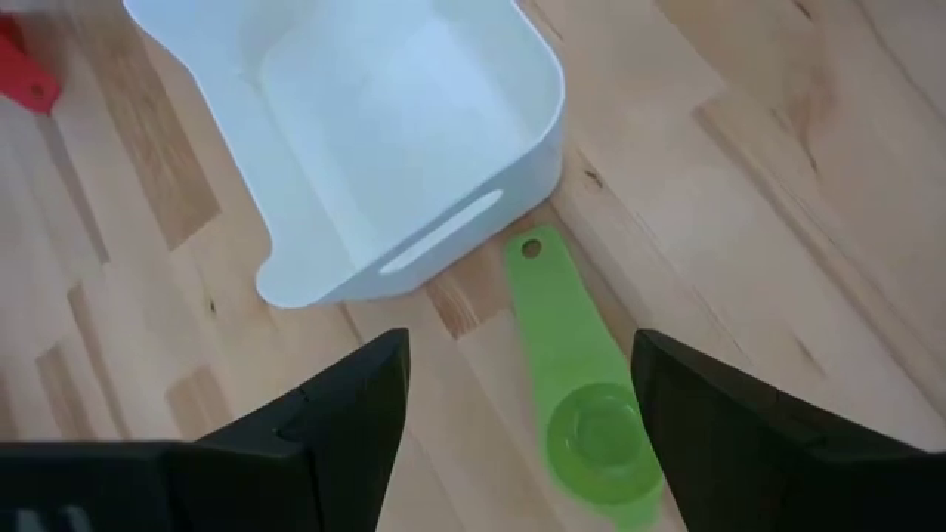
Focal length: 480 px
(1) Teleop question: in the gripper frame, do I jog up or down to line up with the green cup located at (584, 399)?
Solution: down
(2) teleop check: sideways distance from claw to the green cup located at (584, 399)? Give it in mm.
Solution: right 36
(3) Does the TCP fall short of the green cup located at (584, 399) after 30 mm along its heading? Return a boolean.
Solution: true
